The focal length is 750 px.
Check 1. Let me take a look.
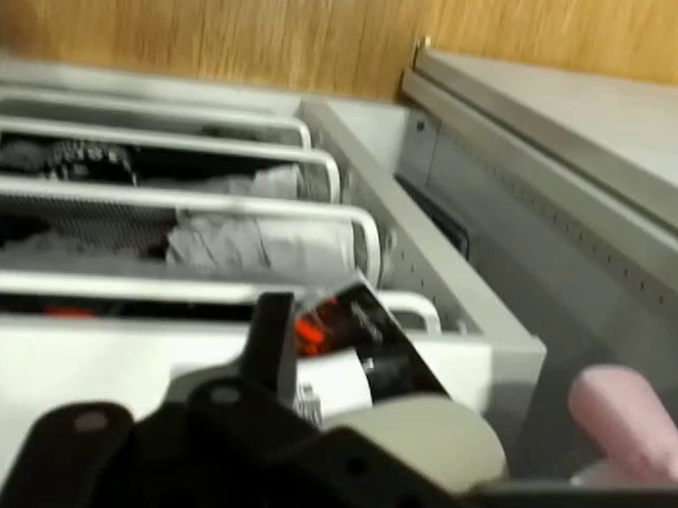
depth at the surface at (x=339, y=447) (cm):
9.7
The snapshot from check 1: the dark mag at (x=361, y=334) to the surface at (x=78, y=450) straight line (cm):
35.1
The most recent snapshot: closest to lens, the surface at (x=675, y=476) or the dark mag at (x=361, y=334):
surface at (x=675, y=476)
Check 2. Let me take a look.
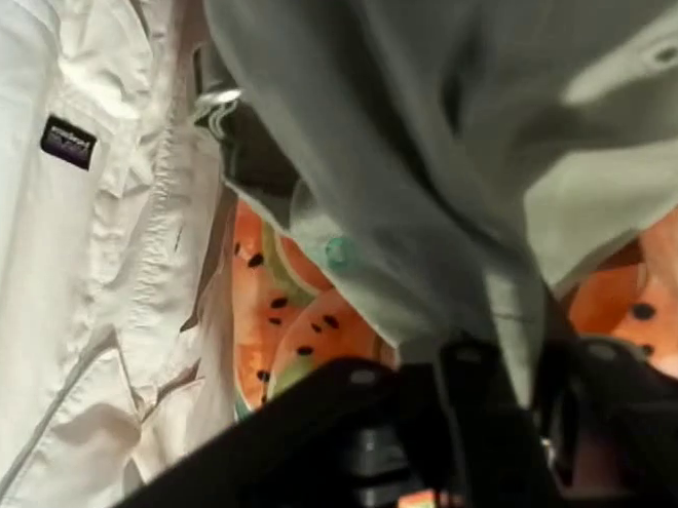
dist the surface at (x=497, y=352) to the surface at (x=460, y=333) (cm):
1.0
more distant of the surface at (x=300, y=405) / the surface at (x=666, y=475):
surface at (x=300, y=405)
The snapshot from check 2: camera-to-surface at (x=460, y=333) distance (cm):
13.9
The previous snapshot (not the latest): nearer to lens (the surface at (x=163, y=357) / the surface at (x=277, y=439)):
surface at (x=277, y=439)
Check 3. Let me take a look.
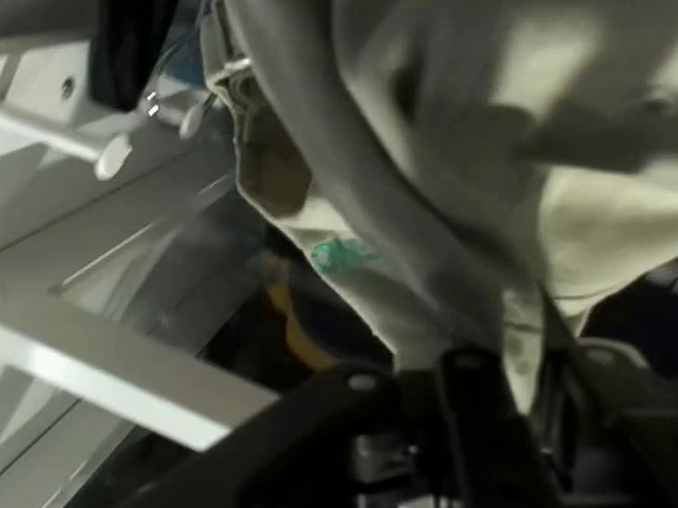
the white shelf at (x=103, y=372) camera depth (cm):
33.1
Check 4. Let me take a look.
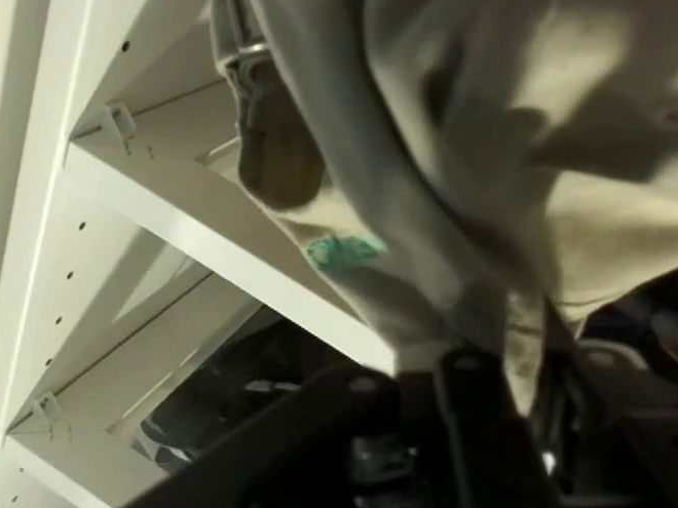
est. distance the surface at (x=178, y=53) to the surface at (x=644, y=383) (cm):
28.3
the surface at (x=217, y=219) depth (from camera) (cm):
30.4
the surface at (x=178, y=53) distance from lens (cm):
34.7
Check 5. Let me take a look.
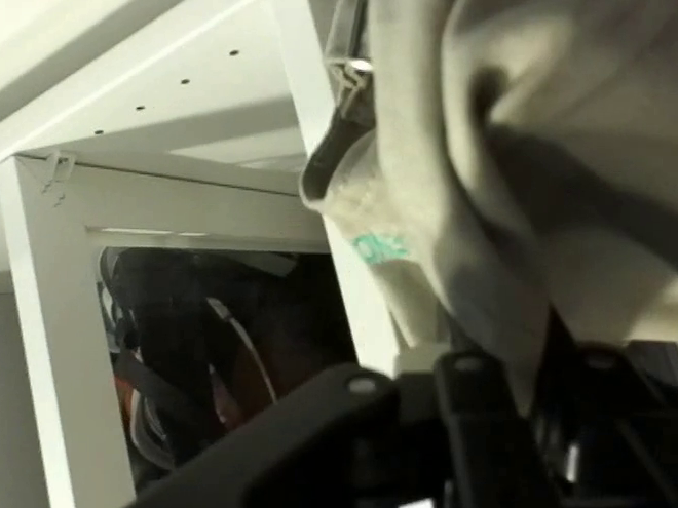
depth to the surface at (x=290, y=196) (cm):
58.1
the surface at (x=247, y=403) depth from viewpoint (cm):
51.0
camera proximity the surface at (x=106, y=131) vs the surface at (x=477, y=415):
surface at (x=477, y=415)
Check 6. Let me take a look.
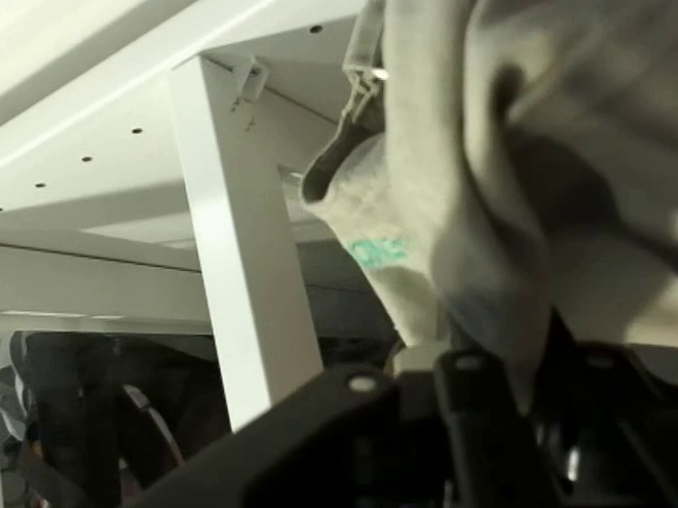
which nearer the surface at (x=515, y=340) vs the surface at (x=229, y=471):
surface at (x=229, y=471)
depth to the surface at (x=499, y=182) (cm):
13.8
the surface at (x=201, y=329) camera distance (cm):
53.4
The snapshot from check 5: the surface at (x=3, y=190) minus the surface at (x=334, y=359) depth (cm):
-18.7
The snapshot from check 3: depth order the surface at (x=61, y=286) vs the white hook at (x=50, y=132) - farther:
surface at (x=61, y=286)
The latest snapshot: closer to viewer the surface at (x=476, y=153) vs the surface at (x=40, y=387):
surface at (x=476, y=153)
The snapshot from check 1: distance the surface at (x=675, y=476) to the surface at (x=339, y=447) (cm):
30.2
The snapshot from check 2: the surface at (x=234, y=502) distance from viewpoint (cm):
9.4
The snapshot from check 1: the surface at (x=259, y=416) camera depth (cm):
11.3
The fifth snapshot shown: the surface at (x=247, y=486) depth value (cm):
9.6
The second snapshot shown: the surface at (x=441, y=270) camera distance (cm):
13.8
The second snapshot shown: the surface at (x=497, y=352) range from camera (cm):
13.1
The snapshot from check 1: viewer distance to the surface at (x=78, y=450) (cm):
10.4
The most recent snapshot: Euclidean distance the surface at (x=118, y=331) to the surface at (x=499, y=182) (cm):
37.5
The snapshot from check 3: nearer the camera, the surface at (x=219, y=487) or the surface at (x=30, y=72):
surface at (x=219, y=487)
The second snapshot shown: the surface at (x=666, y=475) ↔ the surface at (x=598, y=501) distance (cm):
0.9
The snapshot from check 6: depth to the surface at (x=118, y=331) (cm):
47.0
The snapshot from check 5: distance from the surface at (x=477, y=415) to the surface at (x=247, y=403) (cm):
42.2
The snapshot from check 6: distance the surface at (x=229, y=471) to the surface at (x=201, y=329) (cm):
44.3
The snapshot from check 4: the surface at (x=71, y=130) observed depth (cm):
30.5
